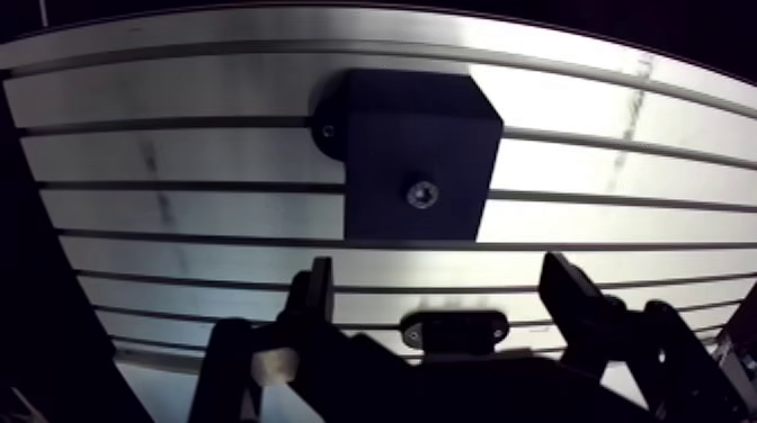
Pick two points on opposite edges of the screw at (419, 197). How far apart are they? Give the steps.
Actual size ≈ 1.5 cm
Opposite edges: (412, 205), (433, 184)
Size in the image = √((433 − 412)² + (205 − 184)²) = 30 px
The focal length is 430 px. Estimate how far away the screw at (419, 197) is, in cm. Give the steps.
Depth = focal length × actual size / size in the image = 430 × 1.5 / 30 = 21.5 cm
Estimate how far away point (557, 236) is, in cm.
32.9
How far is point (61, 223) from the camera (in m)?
0.311
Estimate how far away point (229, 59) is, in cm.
24.0
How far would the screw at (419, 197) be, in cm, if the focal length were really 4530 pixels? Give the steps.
Depth = focal length × actual size / size in the image = 4530 × 1.5 / 30 = 226.5 cm
